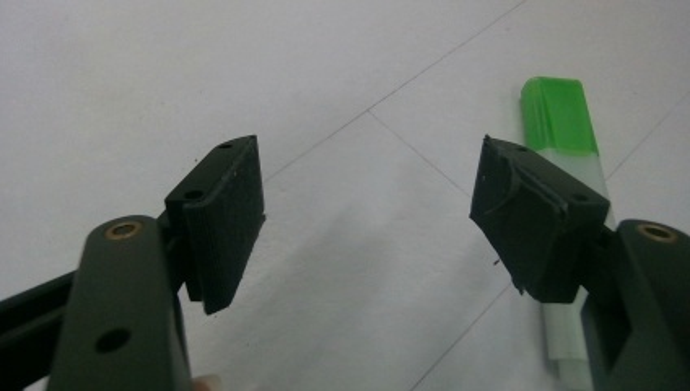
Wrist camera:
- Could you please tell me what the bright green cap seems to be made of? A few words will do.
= Translucent plastic
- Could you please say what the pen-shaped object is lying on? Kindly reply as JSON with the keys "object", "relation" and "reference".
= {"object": "pen-shaped object", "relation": "on", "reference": "white surface with thin lines"}
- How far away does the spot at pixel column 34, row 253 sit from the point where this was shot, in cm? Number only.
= 14
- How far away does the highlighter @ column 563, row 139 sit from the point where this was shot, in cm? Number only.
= 14
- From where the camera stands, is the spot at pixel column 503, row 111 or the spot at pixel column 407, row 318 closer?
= spot at pixel column 407, row 318
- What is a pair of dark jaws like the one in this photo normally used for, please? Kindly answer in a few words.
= Gripping and holding objects
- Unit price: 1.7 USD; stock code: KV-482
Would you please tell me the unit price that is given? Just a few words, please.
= 1.7 USD
